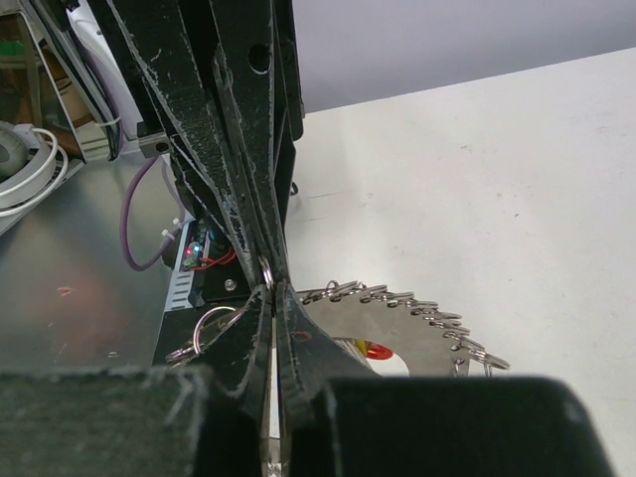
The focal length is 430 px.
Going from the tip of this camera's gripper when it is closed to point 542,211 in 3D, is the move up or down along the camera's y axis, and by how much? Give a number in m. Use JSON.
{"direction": "up", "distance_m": 0.048}

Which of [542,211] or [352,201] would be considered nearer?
[542,211]

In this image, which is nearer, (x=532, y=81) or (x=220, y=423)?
(x=220, y=423)

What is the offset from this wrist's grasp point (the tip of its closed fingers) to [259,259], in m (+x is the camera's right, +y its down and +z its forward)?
(-0.006, -0.011, 0.003)

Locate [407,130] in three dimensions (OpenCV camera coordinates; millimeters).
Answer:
(125, -152, 621)

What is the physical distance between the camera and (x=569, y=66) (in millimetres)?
657

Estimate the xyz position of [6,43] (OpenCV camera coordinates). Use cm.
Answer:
(-53.2, -33.4, 68.3)

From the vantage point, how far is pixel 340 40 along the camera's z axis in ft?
2.222

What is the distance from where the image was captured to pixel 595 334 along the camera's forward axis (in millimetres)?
378

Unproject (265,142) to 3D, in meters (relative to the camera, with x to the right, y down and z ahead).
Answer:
(-0.019, -0.034, 0.149)

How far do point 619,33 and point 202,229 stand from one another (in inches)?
27.32

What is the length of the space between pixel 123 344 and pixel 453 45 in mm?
644

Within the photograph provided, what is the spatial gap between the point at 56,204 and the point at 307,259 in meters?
0.459

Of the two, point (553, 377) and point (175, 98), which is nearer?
point (175, 98)

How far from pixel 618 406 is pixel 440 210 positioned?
0.246m

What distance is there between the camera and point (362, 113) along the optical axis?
26.48 inches

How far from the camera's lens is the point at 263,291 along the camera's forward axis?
5.19 inches

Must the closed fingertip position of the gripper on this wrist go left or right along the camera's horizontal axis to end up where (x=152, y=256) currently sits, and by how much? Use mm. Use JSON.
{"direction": "left", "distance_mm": 201}

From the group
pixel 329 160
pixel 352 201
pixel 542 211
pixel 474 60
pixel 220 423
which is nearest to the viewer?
pixel 220 423

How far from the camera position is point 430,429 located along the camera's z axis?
3.1 cm

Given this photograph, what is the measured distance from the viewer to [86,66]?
66.3cm

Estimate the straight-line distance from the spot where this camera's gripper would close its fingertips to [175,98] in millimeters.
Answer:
74

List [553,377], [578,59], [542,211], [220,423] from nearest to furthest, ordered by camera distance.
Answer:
[220,423] → [553,377] → [542,211] → [578,59]

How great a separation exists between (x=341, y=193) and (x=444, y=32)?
32.9 cm

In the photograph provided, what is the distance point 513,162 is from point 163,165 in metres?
0.504

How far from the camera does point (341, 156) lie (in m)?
0.609

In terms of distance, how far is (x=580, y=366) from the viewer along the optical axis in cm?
36.3
